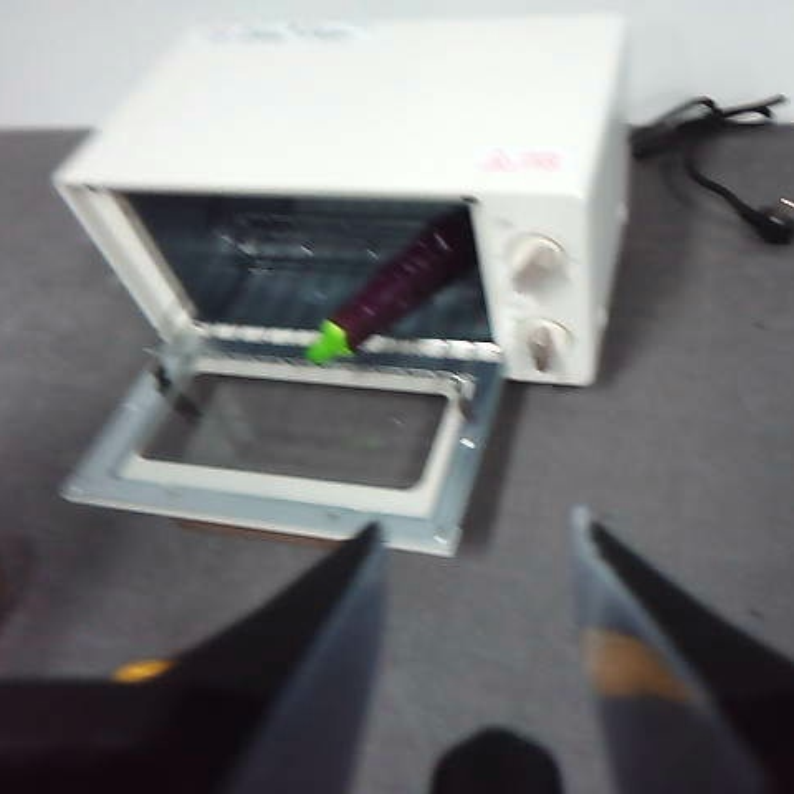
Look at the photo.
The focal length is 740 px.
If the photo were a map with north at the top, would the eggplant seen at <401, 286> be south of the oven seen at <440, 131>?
yes
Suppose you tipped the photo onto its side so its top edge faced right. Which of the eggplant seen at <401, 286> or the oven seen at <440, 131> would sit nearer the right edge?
the oven
